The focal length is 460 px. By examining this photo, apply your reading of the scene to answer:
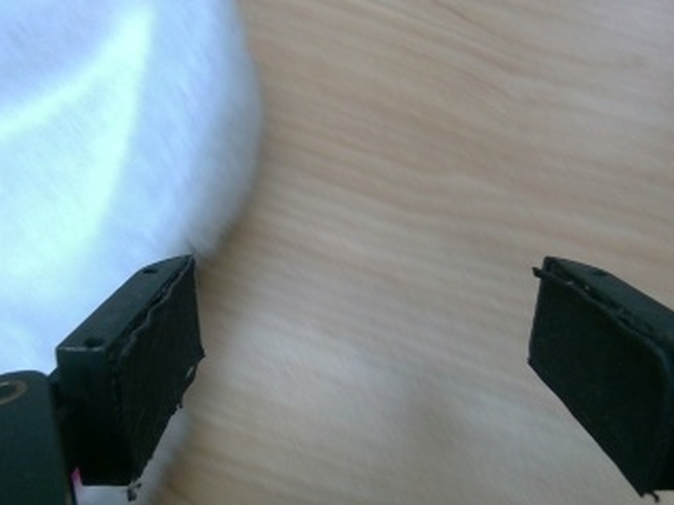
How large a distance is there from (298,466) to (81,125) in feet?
0.478

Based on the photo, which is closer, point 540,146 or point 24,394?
point 24,394

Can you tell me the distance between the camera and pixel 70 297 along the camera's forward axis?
5.68 inches

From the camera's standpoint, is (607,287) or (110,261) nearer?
(607,287)

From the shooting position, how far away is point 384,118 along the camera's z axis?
0.610 ft

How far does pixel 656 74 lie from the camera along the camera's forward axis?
0.203 metres

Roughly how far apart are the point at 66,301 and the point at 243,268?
2.24 inches

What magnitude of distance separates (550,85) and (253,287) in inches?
6.00

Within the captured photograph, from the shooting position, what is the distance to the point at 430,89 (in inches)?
7.60

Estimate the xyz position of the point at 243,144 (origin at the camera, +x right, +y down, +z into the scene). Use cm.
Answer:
(-3.7, -4.2, 17.7)

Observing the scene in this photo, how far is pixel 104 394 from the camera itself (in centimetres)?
6.2

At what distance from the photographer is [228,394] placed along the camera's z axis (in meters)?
0.141

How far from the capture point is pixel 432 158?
0.179 metres

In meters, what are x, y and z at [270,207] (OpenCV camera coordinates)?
(-0.024, -0.017, 0.167)

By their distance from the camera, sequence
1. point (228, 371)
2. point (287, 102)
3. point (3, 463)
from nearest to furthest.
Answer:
1. point (3, 463)
2. point (228, 371)
3. point (287, 102)

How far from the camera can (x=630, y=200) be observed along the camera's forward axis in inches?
6.91

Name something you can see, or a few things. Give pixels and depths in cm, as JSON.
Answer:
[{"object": "fuzzy white fabric", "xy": [38, 158], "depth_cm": 16.5}]

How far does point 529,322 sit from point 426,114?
91 millimetres
